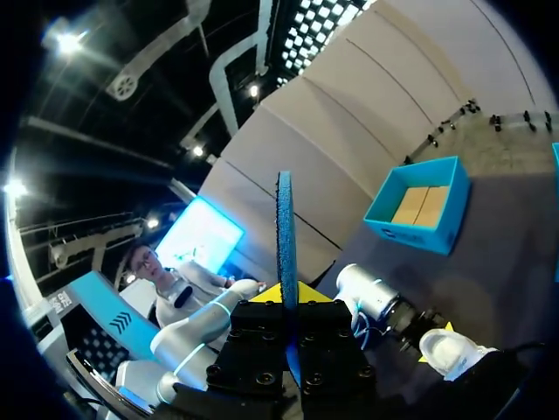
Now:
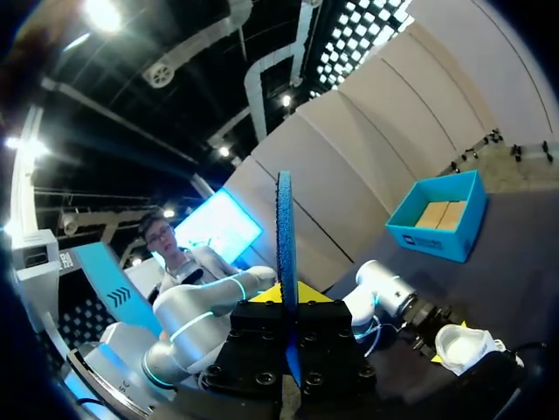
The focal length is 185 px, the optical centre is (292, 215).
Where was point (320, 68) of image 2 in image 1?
[285, 54]
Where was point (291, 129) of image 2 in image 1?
[259, 122]
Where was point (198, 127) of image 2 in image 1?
[168, 132]
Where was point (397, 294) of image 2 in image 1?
[379, 300]
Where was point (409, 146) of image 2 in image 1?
[383, 124]
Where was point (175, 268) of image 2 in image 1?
[165, 289]
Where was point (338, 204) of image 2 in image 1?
[316, 192]
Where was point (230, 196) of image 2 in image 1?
[206, 202]
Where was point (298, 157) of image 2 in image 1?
[269, 151]
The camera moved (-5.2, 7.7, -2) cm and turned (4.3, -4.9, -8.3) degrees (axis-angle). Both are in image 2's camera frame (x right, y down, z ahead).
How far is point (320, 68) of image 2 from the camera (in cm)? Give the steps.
In image 1: (285, 54)
Lens distortion: too large to triangulate
Estimated depth ≈ 452.9 cm
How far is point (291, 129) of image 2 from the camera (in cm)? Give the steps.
In image 1: (259, 122)
Lens distortion: too large to triangulate
Estimated depth ≈ 178.3 cm
